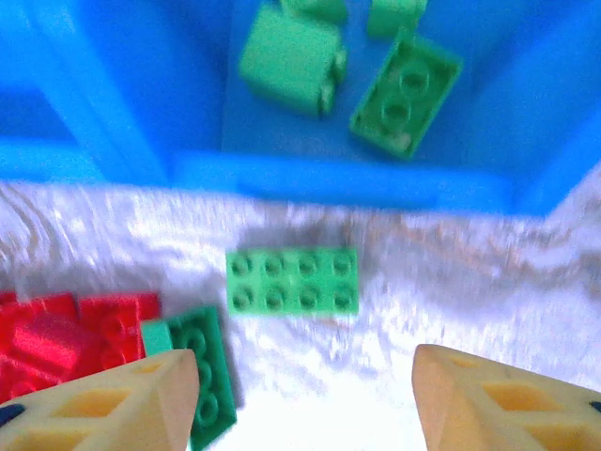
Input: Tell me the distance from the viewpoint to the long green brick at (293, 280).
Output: 0.175 m
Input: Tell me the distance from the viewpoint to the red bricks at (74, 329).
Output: 0.170 m
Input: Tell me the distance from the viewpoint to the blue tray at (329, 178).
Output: 0.138 m
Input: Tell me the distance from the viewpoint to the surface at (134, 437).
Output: 0.062 m
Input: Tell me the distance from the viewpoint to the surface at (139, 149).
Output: 0.124 m
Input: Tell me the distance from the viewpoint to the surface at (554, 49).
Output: 0.112 m
